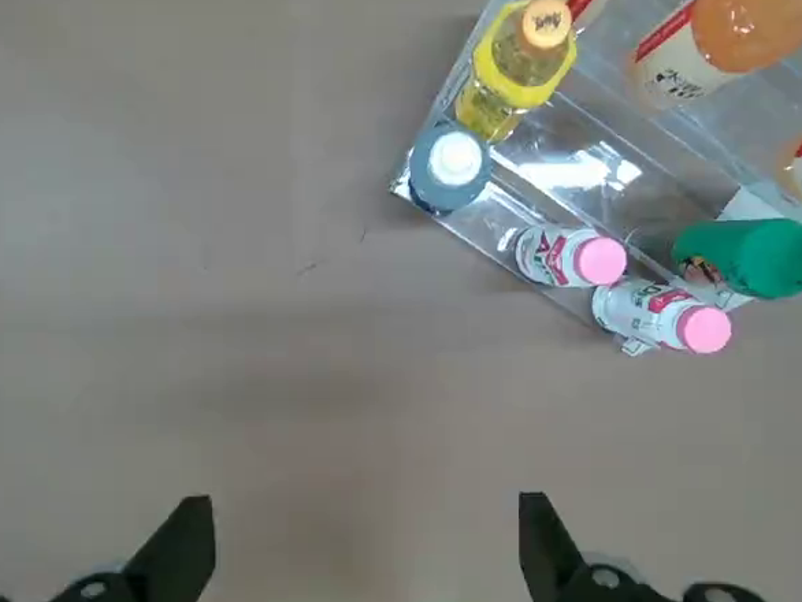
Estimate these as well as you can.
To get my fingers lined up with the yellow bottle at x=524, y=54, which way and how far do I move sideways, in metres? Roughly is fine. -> Roughly 0.08 m to the right for the yellow bottle at x=524, y=54.
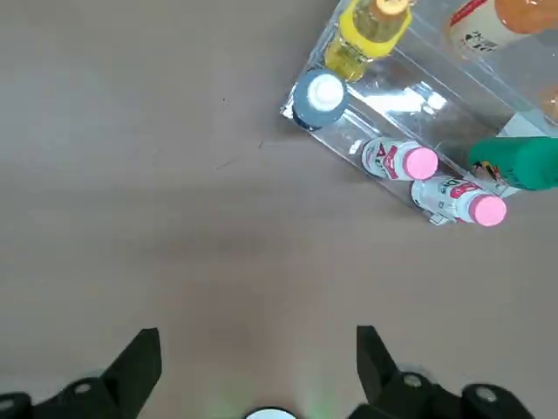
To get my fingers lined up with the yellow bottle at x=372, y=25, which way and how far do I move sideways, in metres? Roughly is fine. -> Roughly 0.09 m to the right for the yellow bottle at x=372, y=25.
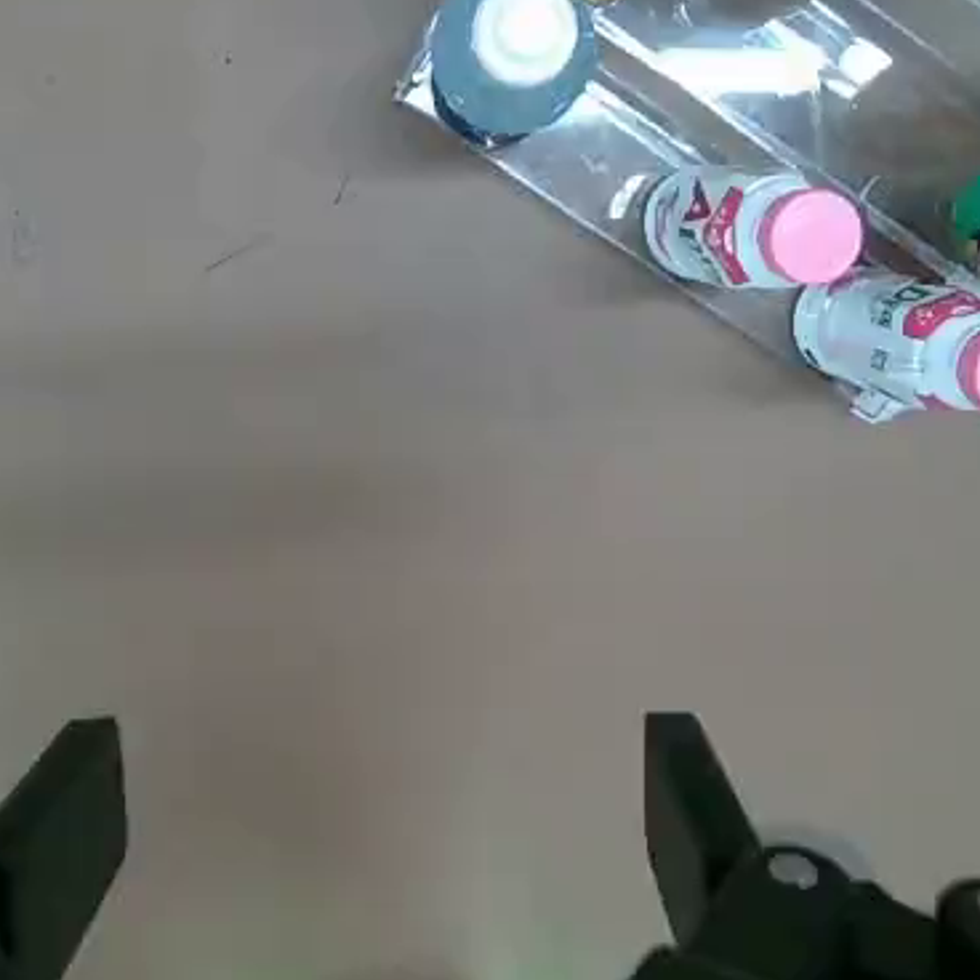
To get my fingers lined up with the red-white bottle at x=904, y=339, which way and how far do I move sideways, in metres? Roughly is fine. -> Roughly 0.23 m to the right for the red-white bottle at x=904, y=339.
